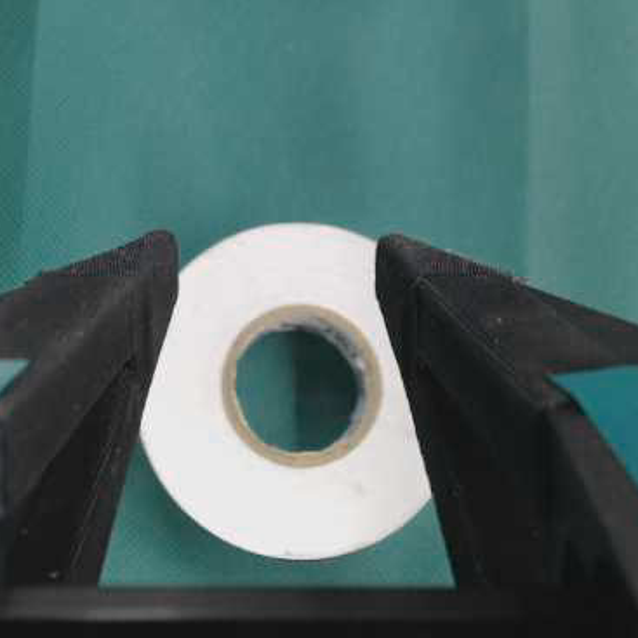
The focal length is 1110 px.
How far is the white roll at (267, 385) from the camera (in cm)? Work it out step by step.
Actual span ≈ 7.5 cm
Endpoints: (234, 235), (307, 559)
Apparent span = sqrt((307 - 234)^2 + (559 - 235)^2) = 332 px
Distance = focal length * actual span / apparent span = 1110 * 7.5 / 332 = 25.1 cm
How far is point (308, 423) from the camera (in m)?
0.269
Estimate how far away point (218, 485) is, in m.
0.248
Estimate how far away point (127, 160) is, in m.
0.283
